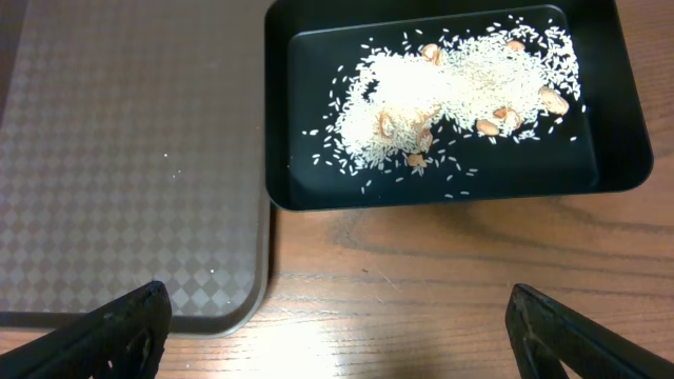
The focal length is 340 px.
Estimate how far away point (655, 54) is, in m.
0.284
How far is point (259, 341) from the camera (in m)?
0.276
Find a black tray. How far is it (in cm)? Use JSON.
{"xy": [317, 33], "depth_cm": 32.0}
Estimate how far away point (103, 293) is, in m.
0.294
